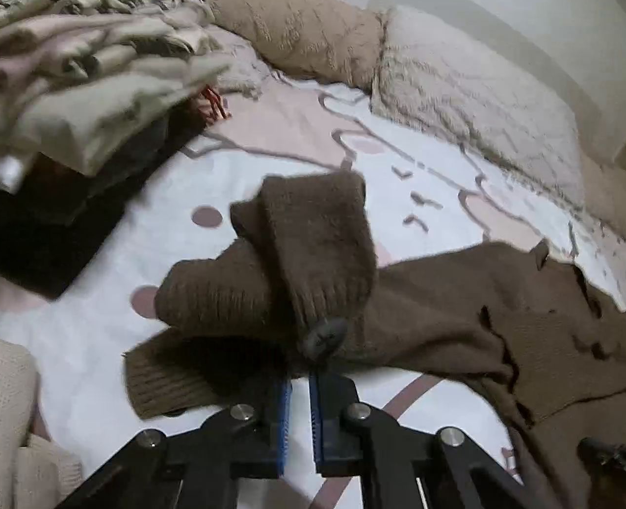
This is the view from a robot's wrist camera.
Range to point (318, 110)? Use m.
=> approx. 0.412 meters
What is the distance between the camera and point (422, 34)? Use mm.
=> approx. 490 millimeters
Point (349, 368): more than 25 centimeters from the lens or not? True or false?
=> false
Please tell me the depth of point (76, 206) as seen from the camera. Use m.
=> approx. 0.121 meters
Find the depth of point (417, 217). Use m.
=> approx. 0.283 meters
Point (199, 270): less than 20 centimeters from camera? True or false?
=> true
